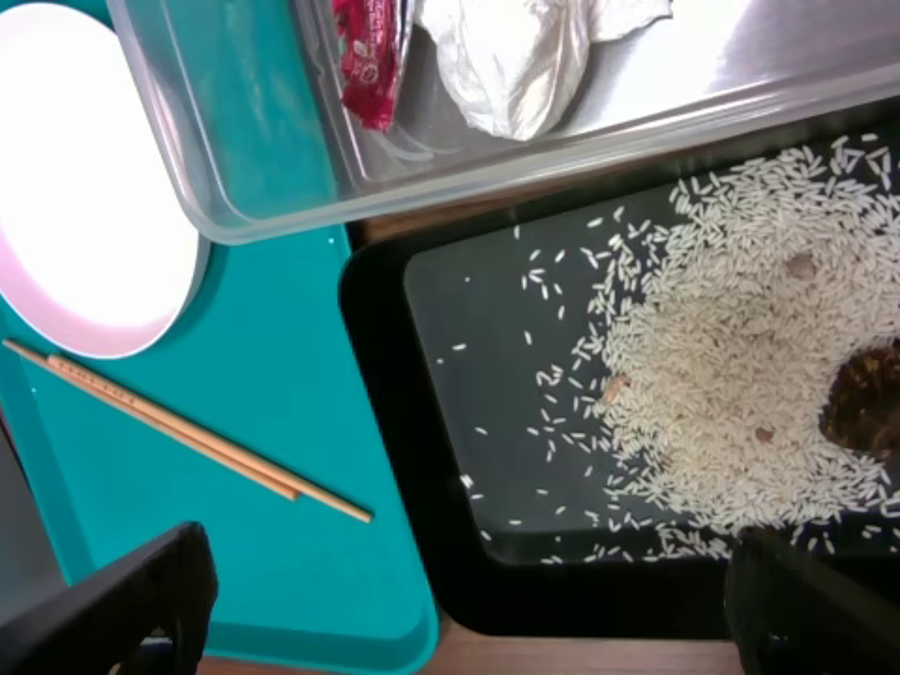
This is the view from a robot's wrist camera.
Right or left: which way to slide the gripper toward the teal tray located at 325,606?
Easy: left.
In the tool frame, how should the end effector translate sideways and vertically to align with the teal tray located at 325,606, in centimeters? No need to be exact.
The sideways and vertical offset from the gripper's axis to the teal tray located at 325,606 is 9 centimeters to the left and 23 centimeters down.
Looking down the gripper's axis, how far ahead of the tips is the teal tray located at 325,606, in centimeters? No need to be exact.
19 centimeters.
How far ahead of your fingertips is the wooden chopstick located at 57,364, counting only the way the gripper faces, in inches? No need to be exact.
11 inches ahead.
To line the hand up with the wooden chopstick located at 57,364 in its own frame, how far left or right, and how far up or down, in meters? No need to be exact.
It's 0.27 meters to the left and 0.11 meters down.
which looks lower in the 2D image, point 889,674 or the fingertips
In the 2D image, point 889,674 appears lower than the fingertips.
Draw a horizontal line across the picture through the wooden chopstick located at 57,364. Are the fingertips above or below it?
In the picture, the fingertips are below the wooden chopstick located at 57,364.
